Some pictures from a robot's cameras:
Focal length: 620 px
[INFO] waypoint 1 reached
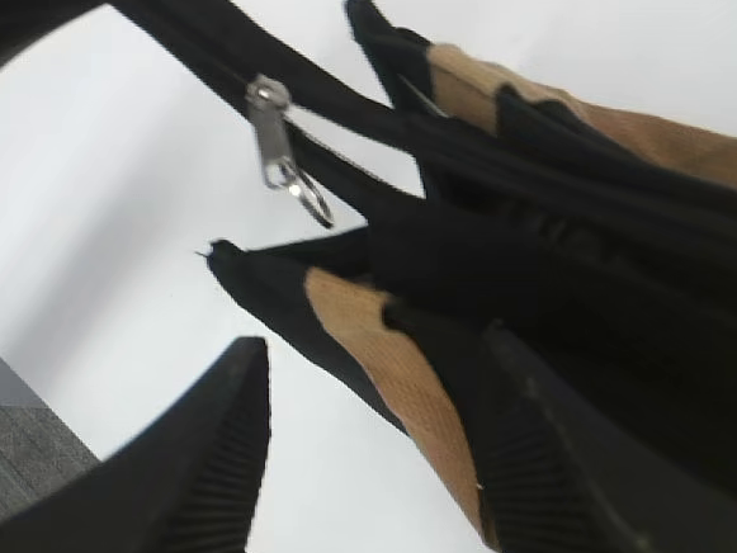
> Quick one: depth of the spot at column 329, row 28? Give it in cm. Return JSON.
{"result_cm": 37.7}
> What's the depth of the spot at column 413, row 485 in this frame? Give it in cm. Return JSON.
{"result_cm": 33.4}
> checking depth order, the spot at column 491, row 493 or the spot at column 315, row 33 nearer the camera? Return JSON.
{"result": "spot at column 491, row 493"}
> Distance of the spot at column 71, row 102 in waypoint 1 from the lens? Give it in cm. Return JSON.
{"result_cm": 46.2}
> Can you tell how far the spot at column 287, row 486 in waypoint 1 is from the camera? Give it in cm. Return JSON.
{"result_cm": 35.9}
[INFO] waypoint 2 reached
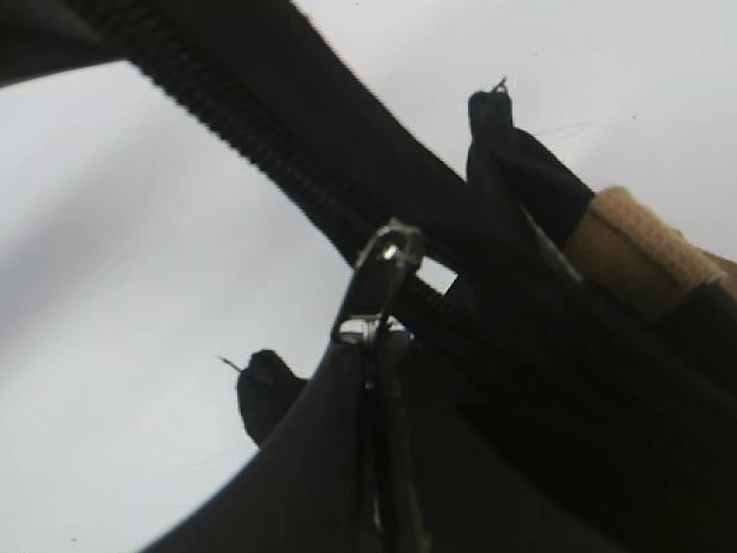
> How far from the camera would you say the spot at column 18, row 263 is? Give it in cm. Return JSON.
{"result_cm": 34.0}
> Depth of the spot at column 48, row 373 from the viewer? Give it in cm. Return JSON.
{"result_cm": 31.8}
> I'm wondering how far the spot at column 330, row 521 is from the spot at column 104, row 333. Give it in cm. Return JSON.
{"result_cm": 28.3}
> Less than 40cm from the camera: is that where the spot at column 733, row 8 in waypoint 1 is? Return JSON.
{"result": true}
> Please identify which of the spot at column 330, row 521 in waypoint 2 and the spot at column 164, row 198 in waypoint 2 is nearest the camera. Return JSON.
{"result": "spot at column 330, row 521 in waypoint 2"}
